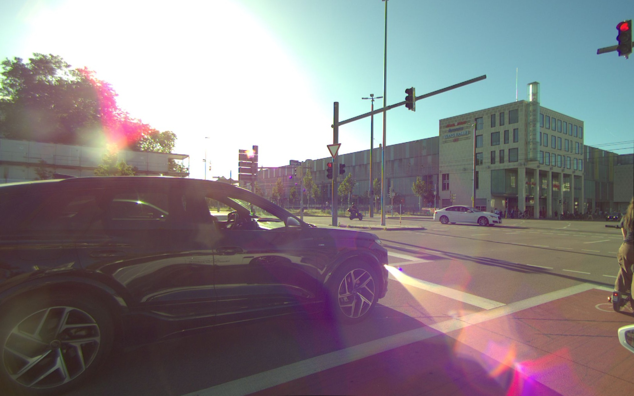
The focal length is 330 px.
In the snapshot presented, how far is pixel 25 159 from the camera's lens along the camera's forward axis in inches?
1481

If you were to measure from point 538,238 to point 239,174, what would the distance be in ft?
84.7

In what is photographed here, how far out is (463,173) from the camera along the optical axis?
6895 centimetres

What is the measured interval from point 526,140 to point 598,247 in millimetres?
57868

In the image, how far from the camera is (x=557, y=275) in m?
6.74

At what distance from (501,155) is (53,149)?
7128 centimetres

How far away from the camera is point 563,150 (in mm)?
69693

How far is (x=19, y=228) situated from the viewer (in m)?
2.48

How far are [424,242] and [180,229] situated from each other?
10.0 meters

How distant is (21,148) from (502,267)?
162 feet

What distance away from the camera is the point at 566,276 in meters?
6.68

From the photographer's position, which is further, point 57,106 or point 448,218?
point 57,106

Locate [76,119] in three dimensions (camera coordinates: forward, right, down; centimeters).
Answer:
(5365, -4015, -1283)

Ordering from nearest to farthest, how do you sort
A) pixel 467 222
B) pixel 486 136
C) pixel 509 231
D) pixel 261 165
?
pixel 509 231 < pixel 467 222 < pixel 261 165 < pixel 486 136

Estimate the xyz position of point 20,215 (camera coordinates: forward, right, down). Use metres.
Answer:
(2.45, -2.25, 0.11)

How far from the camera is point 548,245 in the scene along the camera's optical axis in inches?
451

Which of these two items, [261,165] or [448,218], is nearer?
[448,218]

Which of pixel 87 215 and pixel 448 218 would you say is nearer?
pixel 87 215

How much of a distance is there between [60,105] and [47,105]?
1452mm

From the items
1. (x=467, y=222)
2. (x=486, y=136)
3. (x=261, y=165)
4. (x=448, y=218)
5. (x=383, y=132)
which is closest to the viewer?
(x=383, y=132)

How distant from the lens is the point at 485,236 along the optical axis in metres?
14.1

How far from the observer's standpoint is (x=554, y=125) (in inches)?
2659

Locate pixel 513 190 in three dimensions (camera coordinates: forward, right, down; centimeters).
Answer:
(6521, 3897, -182)
